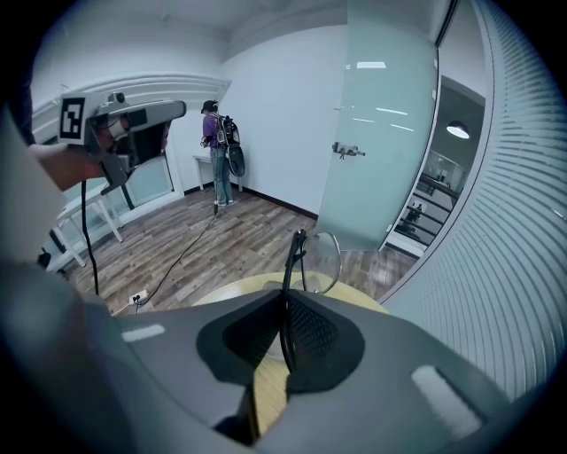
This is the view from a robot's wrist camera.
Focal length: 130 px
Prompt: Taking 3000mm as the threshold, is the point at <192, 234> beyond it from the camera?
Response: No.

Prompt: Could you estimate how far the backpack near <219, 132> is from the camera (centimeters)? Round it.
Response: 148

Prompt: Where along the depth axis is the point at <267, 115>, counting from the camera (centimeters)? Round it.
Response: 160

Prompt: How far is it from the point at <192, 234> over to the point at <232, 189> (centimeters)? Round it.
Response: 149

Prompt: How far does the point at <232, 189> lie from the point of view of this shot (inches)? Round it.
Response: 105

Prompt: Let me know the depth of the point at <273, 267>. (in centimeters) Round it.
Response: 124

